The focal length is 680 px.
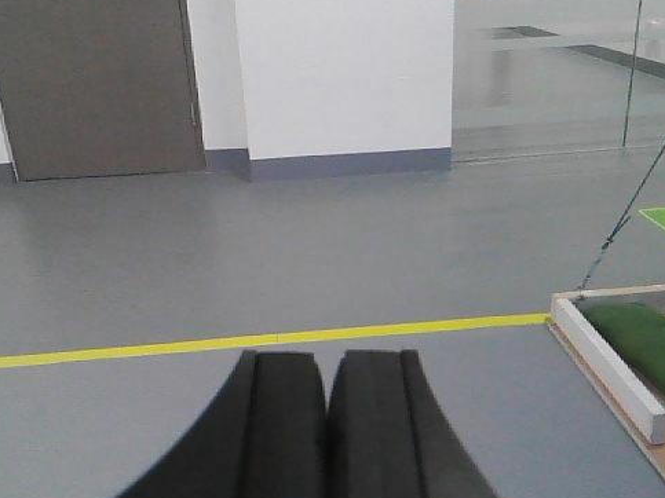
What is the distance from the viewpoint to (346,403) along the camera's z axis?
4.22 inches

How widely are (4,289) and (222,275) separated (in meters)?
0.712

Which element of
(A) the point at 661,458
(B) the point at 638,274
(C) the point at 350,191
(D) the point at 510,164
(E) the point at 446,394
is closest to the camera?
(A) the point at 661,458

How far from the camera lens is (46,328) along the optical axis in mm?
2004

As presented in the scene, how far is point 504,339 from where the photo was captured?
1824 mm

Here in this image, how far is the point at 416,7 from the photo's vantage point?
2.918m

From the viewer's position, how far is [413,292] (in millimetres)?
2093

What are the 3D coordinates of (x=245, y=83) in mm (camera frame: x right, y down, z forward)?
(-385, -736, 2992)

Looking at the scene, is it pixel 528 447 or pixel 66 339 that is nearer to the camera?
pixel 528 447

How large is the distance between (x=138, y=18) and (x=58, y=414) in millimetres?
2058

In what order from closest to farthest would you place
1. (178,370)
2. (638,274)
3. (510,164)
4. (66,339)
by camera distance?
(178,370) < (66,339) < (638,274) < (510,164)

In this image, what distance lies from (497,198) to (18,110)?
2239mm

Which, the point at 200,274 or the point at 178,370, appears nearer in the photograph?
the point at 178,370

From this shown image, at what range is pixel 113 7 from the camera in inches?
119.90

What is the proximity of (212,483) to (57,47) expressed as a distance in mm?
3391

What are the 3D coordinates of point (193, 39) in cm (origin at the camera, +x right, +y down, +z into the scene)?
(-64.5, -97.3, 312.5)

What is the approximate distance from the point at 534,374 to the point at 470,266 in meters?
0.623

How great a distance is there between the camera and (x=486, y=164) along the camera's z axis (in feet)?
10.599

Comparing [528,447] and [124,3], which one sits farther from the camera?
[124,3]

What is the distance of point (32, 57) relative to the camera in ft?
10.197

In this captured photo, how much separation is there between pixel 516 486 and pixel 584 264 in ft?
3.499

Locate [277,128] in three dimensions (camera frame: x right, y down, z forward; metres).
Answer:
(-0.252, -0.550, 3.081)

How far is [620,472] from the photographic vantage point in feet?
4.456
